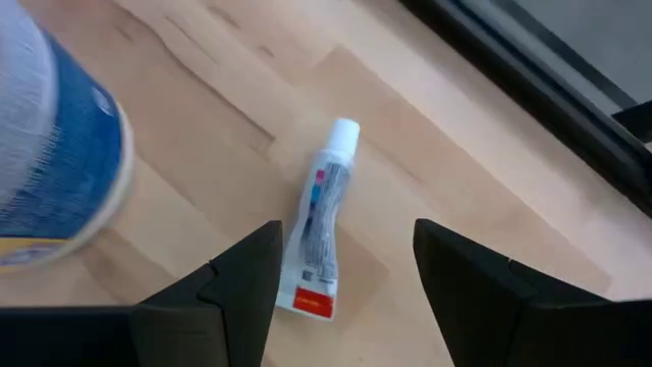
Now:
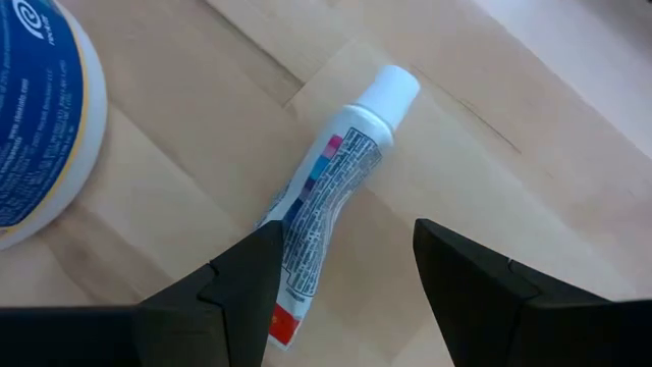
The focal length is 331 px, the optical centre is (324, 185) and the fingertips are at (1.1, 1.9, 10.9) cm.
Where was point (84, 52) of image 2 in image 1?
[123, 122]
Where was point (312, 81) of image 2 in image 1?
[281, 136]
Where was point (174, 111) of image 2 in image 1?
[184, 161]
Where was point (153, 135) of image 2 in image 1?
[169, 178]
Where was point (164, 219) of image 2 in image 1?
[177, 240]
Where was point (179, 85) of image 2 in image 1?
[188, 142]
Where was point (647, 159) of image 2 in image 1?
[508, 190]
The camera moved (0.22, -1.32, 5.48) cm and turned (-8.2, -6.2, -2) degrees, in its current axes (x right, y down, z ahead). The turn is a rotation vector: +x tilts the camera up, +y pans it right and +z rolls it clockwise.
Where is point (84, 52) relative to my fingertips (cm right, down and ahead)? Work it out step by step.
Same point in image 1: (123, 122)
Lens distortion: small
Corrected for the turn = (123, 122) rotated by (8.2, 6.2, 2) degrees = (166, 70)
Parallax in x = 166 - 84 = 82 px
Pixels from centre = 166 - 324 = -158 px
Depth = (focal length × move right - pixels from centre × move ahead) / parallax = (331 × 0.22 - (-158) × 5.48) / 82 = (72.82 - (-865.84)) / 82 = 938.66 / 82 = 11.4 cm
Right of the camera ≈ -8.4 cm
Down from the camera ≈ -4.7 cm
From the fingertips = (right, down, depth) - fingertips = (-8.4, -4.7, 11.4) - (1.1, 1.9, 10.9) = (-9.5, -6.6, 0.5) cm
Between the fingers? no
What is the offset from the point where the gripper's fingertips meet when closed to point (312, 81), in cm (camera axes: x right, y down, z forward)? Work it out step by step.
Same point in image 1: (281, 136)
Lens distortion: small
Corrected for the turn = (281, 136) rotated by (8.2, 6.2, 2) degrees = (319, 86)
Parallax in x = 319 - 312 = 7 px, too small to triangulate
Estimated depth ≈ 13.1 cm
Right of the camera = (x - centre x) × depth / focal length = (312 - 324) × 13.1 / 331 = -0.5 cm
Down from the camera = (y - centre y) × depth / focal length = (81 - 185) × 13.1 / 331 = -4.1 cm
From the fingertips = (right, down, depth) - fingertips = (-0.5, -4.1, 13.1) - (1.1, 1.9, 10.9) = (-1.6, -6.0, 2.2) cm
Between the fingers? no
